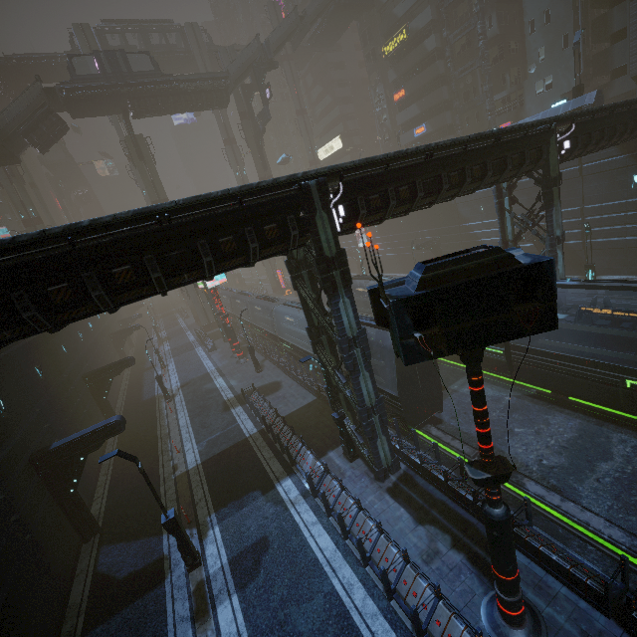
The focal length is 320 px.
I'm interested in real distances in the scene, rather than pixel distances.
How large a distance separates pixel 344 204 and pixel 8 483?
15.9 metres

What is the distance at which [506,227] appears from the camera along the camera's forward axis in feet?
62.1

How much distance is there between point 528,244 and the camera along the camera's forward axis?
3102 centimetres

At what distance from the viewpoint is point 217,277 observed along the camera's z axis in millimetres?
29297

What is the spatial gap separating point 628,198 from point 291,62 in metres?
58.7

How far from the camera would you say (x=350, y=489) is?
1348 cm

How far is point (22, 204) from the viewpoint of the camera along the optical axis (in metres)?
44.0

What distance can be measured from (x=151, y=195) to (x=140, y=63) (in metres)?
25.8

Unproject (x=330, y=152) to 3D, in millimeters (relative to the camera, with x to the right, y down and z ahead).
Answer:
(2737, -36454, 70062)

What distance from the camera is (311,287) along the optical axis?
13453 millimetres

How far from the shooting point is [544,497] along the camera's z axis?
11.3 metres

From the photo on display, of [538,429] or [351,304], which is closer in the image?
[351,304]

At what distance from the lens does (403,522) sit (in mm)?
11484

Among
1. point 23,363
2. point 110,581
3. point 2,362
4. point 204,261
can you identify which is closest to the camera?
point 204,261

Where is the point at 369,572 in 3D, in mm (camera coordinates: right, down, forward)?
(1638, 8128, 10180)

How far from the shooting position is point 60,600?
475 inches

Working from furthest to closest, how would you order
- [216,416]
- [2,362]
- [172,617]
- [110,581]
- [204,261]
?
[216,416] → [2,362] → [110,581] → [172,617] → [204,261]

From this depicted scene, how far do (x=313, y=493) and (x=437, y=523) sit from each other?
16.2 feet

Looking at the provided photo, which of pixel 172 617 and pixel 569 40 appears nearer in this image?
pixel 172 617

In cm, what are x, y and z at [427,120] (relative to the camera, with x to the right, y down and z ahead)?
(1573, -2851, 4597)

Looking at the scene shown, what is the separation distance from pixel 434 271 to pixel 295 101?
67.9 meters

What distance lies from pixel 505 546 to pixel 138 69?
71.4m

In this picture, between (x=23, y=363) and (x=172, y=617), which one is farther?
(x=23, y=363)
